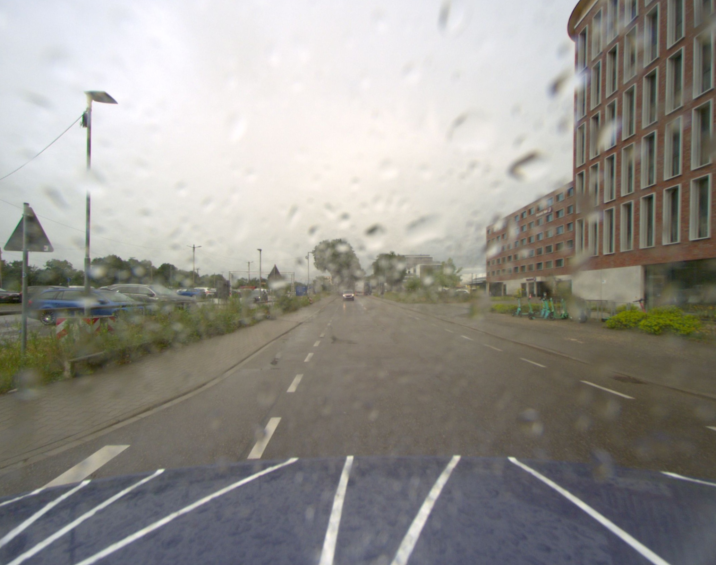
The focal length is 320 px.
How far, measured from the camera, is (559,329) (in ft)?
49.2

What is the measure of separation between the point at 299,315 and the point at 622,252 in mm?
21085

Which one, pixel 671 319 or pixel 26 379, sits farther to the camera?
pixel 671 319

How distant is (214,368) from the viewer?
675 centimetres

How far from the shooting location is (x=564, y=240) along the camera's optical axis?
191 ft

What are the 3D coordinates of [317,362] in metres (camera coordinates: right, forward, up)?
(-0.96, 7.19, -1.87)

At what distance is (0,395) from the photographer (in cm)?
456

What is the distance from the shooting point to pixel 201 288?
44.7 m

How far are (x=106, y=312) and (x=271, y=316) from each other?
403 inches

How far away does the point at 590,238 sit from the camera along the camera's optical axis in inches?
897

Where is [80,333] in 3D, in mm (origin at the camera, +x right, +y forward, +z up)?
(-6488, 7145, -1205)

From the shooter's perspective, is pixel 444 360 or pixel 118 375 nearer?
pixel 118 375

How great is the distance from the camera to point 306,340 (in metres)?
10.8

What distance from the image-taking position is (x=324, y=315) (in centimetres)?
2261

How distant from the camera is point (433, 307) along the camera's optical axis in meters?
38.5

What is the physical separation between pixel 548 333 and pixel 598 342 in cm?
254

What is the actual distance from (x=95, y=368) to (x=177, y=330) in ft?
12.5

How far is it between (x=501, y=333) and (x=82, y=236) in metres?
15.2

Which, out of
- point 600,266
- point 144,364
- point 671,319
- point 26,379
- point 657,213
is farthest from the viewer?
point 600,266

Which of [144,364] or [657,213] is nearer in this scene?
[144,364]

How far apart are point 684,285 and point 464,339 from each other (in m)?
22.7

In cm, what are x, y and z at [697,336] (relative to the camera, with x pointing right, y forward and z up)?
(1086, 1032, -175)

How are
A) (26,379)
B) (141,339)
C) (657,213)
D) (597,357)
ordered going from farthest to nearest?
(657,213) > (597,357) > (141,339) > (26,379)
